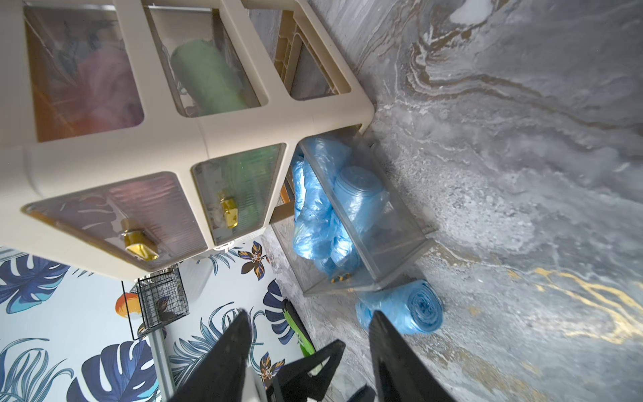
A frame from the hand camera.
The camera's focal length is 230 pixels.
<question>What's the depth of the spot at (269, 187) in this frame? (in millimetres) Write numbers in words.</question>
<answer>Two hundred twenty-five millimetres.</answer>
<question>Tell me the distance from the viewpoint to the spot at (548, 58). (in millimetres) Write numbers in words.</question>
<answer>One hundred five millimetres.</answer>
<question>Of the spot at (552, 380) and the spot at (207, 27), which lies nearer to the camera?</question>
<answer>The spot at (552, 380).</answer>
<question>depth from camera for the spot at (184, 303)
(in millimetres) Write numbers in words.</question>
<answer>Six hundred sixty-seven millimetres.</answer>
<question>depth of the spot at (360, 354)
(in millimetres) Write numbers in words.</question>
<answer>Three hundred sixty-three millimetres.</answer>
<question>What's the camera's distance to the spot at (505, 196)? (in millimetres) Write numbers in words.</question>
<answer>One hundred thirty-four millimetres.</answer>
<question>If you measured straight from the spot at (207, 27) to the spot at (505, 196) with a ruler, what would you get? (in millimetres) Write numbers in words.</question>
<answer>Two hundred fifty-four millimetres.</answer>
